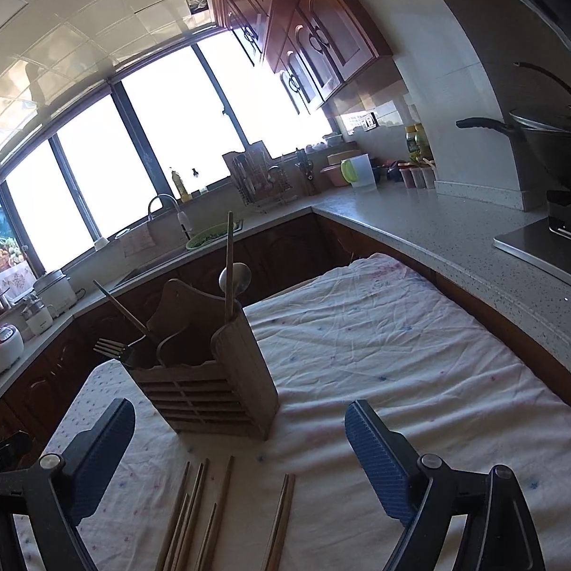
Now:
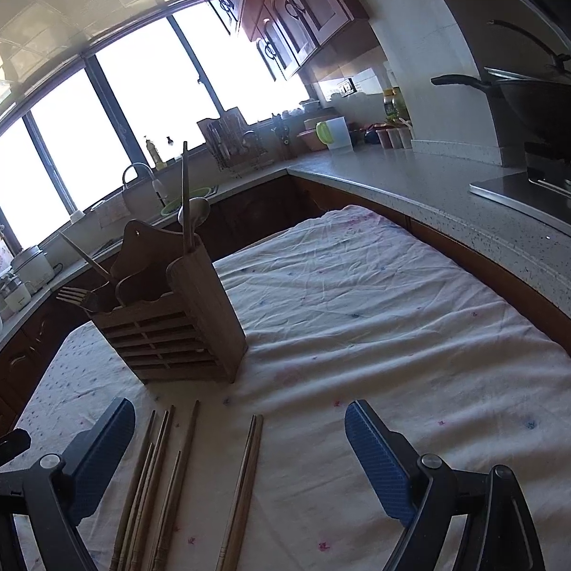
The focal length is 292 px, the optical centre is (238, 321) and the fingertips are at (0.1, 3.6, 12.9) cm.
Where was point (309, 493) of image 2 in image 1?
[334, 546]
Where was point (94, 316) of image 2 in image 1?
[131, 370]
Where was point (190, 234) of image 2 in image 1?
[231, 301]
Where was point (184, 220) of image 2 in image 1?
[226, 285]
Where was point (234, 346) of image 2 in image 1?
[268, 405]
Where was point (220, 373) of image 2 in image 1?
[254, 432]
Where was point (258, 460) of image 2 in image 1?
[290, 515]
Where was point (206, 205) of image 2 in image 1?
[246, 268]
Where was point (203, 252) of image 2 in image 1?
[242, 319]
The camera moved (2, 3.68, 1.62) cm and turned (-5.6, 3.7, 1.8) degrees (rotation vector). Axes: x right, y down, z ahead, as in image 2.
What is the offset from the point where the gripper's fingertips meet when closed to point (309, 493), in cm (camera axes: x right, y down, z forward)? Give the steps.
Match in image 1: (334, 546)
Lens distortion: too large to triangulate
Depth ≈ 17.2 cm
Right of the camera ≈ 4.9 cm
Down from the camera ≈ 11.9 cm
Offset = (right, down, depth) - fingertips = (4.9, 11.9, 17.2) - (0.1, 3.6, 12.9) = (4.8, 8.3, 4.3) cm
Would the fingertips close on that exact spot? no
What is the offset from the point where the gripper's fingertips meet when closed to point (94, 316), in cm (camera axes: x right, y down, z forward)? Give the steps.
Match in image 1: (131, 370)
Lens distortion: too large to triangulate
Depth ≈ 30.6 cm
Right of the camera ≈ -16.5 cm
Down from the camera ≈ -0.6 cm
Offset = (right, down, depth) - fingertips = (-16.5, -0.6, 30.6) - (0.1, 3.6, 12.9) = (-16.6, -4.2, 17.7) cm
Would the fingertips close on that exact spot? no
